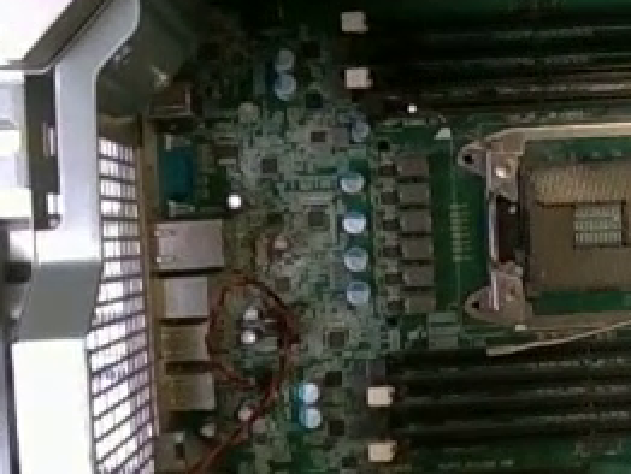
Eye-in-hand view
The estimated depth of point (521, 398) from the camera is 0.349 metres.
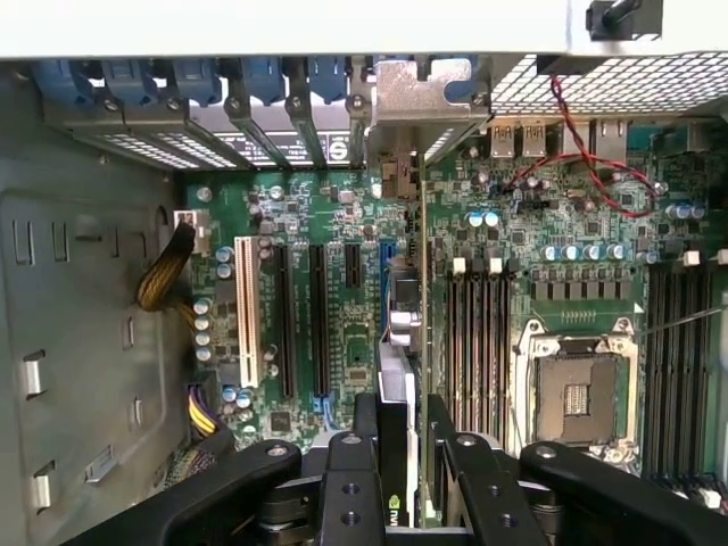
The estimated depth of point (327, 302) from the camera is 0.262 metres.
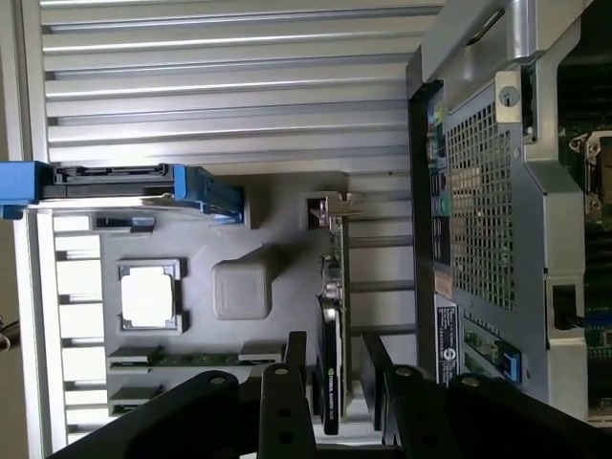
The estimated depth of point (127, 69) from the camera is 0.330 metres.
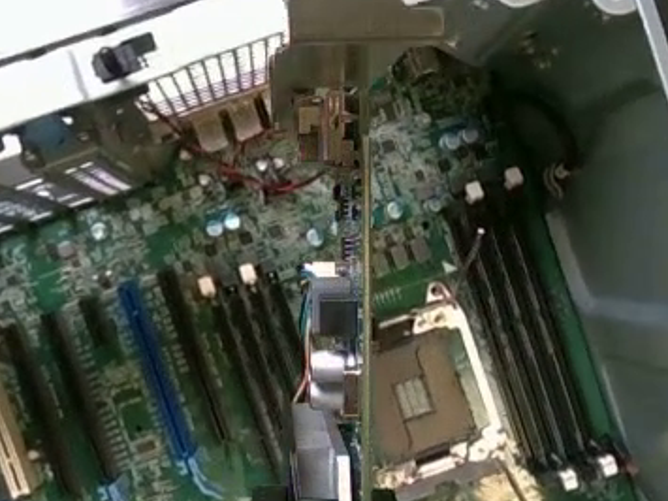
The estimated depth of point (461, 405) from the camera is 0.371 metres.
